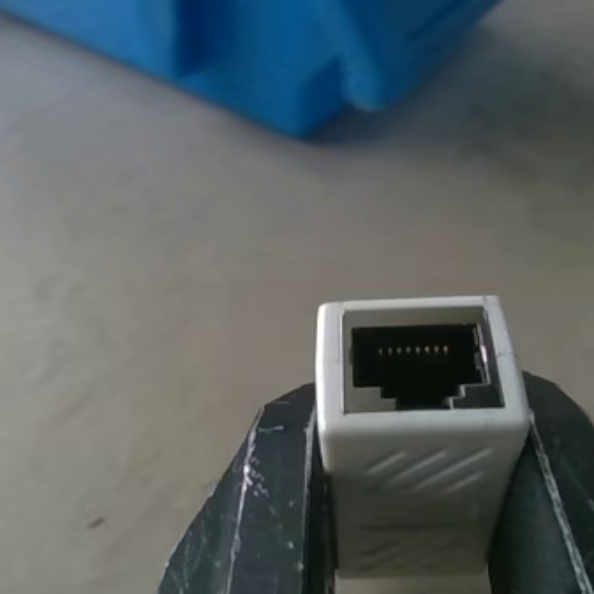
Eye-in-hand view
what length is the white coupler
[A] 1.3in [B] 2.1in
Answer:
[A]
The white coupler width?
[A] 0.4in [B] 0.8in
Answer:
[B]
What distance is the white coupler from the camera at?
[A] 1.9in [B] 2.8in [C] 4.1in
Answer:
[B]
